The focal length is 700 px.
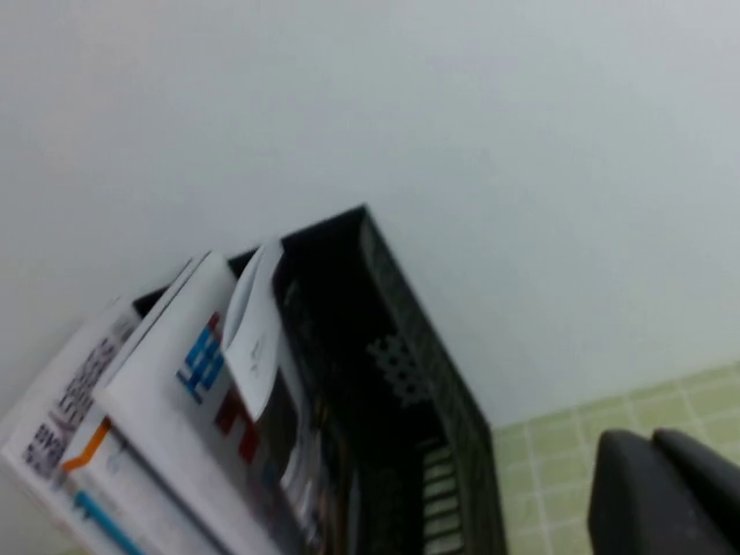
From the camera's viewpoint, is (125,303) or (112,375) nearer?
(112,375)

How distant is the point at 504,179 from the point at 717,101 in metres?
0.16

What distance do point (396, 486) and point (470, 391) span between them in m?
0.11

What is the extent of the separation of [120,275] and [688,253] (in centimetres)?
48.9

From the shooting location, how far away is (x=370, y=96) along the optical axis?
0.54 m

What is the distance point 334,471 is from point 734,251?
1.190 ft

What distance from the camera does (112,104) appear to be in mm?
563

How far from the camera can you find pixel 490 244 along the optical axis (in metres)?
0.58

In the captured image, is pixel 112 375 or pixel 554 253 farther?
pixel 554 253

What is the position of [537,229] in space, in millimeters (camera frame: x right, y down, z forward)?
(144, -46, 573)

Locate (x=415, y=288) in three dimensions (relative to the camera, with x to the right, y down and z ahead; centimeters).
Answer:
(4.8, 0.2, 61.1)

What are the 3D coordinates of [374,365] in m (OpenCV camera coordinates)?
(0.013, 0.075, 0.650)

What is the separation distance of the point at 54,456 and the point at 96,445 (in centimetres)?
4.6

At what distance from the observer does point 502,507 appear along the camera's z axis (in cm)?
59.1

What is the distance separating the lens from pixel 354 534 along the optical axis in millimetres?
535

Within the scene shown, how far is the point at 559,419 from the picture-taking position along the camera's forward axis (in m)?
0.65

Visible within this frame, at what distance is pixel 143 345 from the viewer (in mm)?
469

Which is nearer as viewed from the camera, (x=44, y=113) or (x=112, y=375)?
(x=112, y=375)

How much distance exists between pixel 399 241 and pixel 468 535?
24.4 centimetres

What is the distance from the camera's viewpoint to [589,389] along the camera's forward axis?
64.3 cm

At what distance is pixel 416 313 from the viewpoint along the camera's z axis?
589 mm
